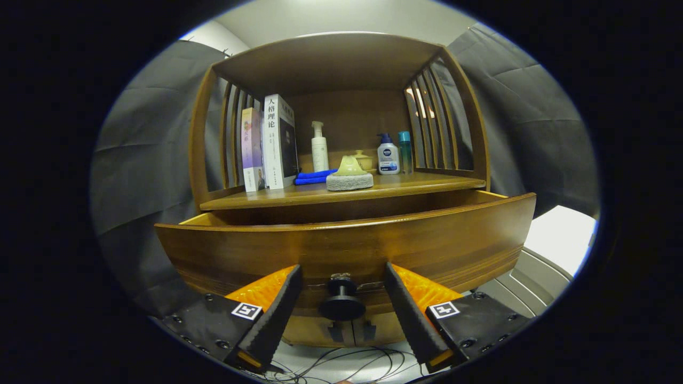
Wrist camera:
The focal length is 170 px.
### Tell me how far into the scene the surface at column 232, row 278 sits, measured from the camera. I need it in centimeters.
Roughly 14.2 cm from the viewpoint.

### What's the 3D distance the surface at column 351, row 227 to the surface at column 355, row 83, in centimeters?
~57.1 cm

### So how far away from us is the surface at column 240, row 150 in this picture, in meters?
Close to 0.357 m.

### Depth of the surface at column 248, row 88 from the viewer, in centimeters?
Estimated at 36.7 cm.

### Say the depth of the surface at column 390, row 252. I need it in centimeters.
It's 13.8 cm away.

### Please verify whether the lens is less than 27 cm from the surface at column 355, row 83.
no

